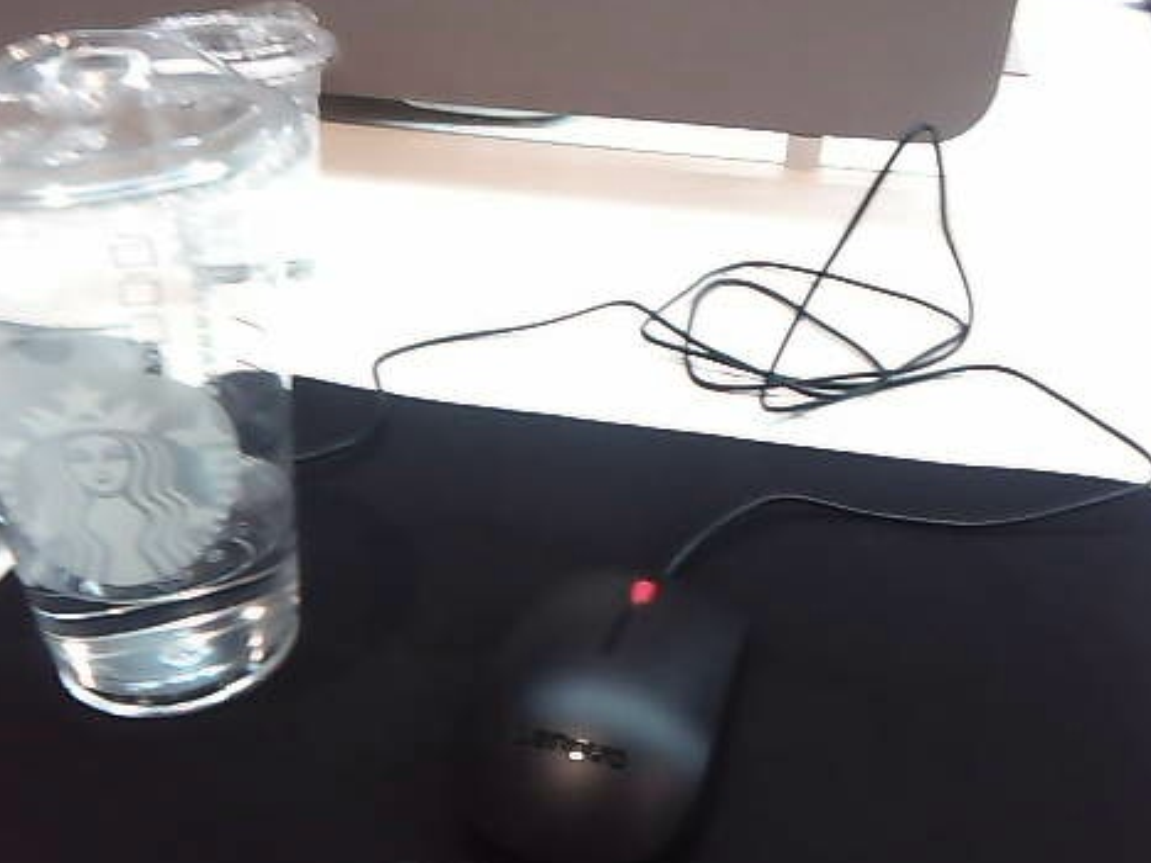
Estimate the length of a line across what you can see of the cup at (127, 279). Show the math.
Physical span ~ 16.1 cm
Edges: (19, 43), (293, 639)
Apparent span = sqrt((293 - 19)**2 + (639 - 43)**2) = 656 px
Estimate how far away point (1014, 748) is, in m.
0.29
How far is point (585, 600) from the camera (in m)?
0.30
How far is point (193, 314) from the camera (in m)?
0.23
